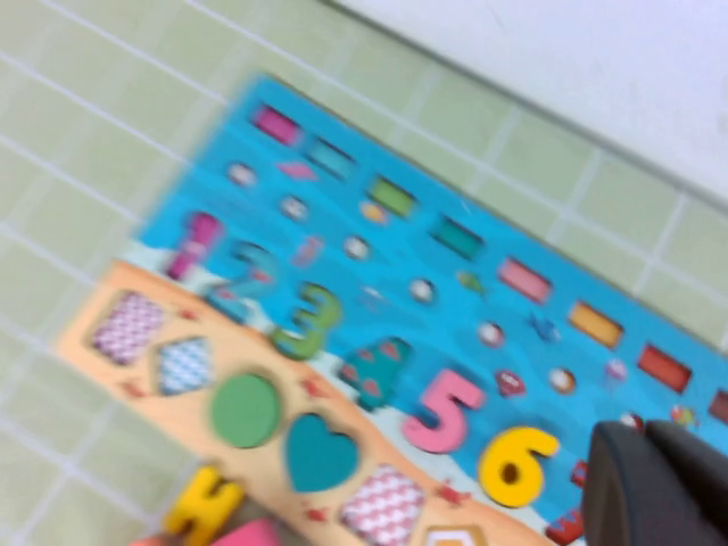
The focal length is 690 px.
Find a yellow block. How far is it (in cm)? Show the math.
Position in the image: (200, 511)
Endpoints: (182, 494), (223, 523)
Size in pixels = sqrt((223 - 182)^2 + (523 - 494)^2) = 50 px
True size ≈ 2.2 cm
Depth = focal length * true size / size in pixels = 690 * 2.2 / 50 = 30.4 cm
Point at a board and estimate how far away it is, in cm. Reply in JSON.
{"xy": [398, 369], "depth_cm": 32.9}
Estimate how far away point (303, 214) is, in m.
0.35
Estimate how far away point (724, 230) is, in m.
0.36
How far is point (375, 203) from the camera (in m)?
0.35
